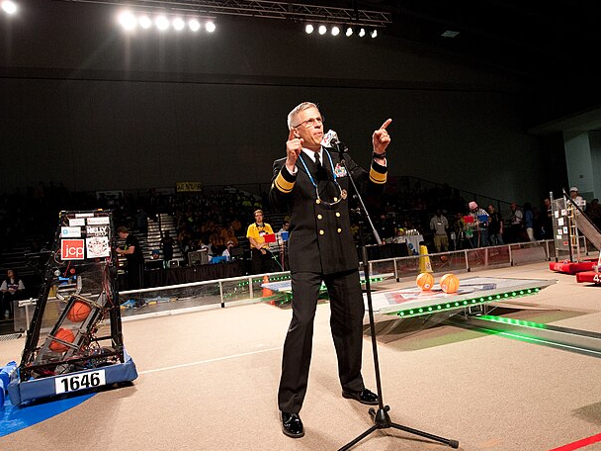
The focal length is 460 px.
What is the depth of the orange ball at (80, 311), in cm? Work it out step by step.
Edges: (84, 302), (72, 322)
Actual size ≈ 19.2 cm
Apparent size = √((84 − 72)² + (322 − 302)²) = 23 px
Depth = focal length × actual size ÷ apparent size = 460 × 19.2 ÷ 23 = 384.0 cm
